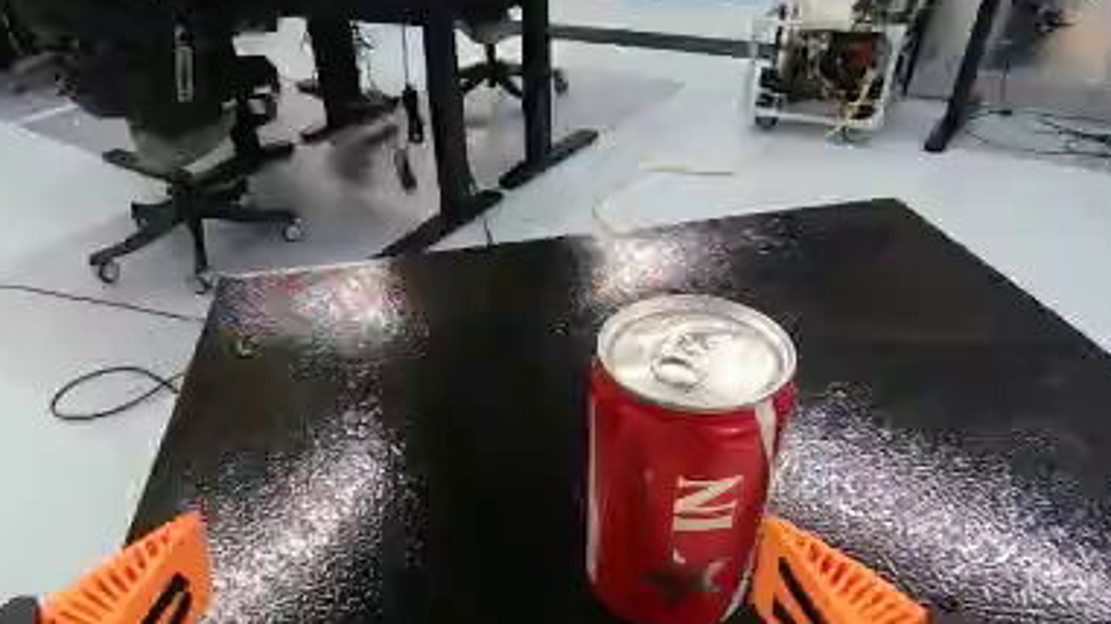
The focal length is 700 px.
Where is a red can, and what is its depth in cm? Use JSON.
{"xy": [689, 459], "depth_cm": 19.2}
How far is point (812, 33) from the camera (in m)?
2.511
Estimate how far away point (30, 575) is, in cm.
127.7
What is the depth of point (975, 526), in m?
0.269
